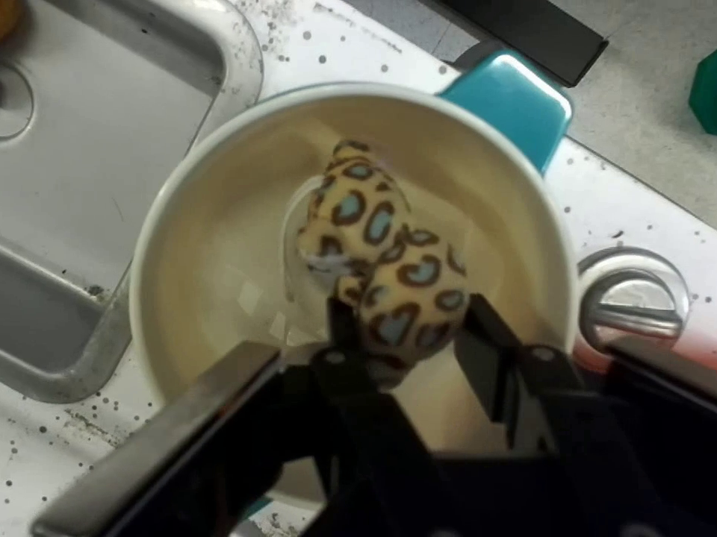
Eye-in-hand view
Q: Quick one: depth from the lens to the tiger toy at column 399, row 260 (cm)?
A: Estimated at 14.6 cm.
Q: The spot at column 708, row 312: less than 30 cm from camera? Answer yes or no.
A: yes
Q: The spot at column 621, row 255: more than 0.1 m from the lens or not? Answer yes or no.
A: yes
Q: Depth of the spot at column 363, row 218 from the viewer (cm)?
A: I'd say 14.8 cm.
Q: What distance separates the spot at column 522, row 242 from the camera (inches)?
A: Depth: 6.4 in.
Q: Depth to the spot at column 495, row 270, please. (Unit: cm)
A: I'd say 17.6 cm.
